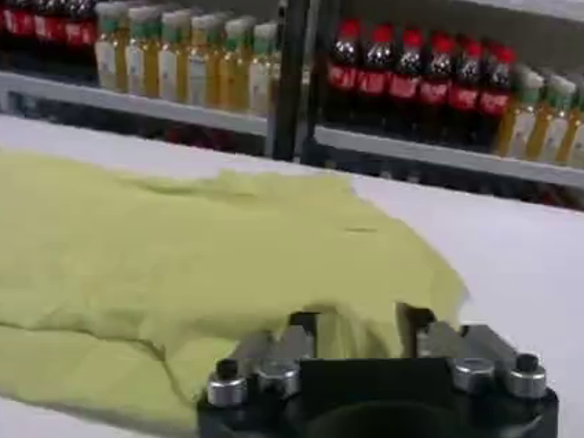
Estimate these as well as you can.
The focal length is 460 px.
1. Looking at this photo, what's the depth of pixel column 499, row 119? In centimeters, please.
roughly 101.0 cm
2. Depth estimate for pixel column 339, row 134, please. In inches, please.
roughly 41.4 in
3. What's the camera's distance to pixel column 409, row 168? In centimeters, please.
roughly 124.7 cm
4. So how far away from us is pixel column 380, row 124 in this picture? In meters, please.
roughly 1.070 m
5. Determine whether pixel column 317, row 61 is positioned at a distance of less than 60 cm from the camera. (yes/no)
no
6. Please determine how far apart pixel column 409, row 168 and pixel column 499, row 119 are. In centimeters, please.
roughly 29.6 cm
